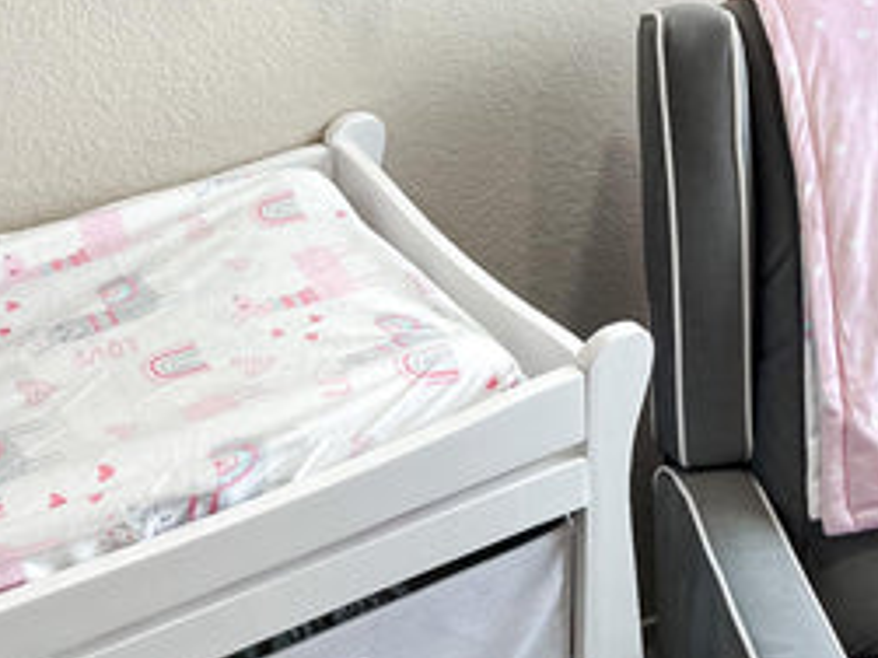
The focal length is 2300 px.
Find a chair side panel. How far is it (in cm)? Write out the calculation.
Position in the image: (697, 232)
Edges: (687, 8), (704, 463)
Span in pixels = √((704 - 687)² + (463 - 8)²) = 455 px
Actual span ≈ 39.5 cm
Depth = focal length · actual span / span in pixels = 2300 · 39.5 / 455 = 199.7 cm
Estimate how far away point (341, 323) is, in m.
1.779
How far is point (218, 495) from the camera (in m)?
1.626
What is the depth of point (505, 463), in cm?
172.3
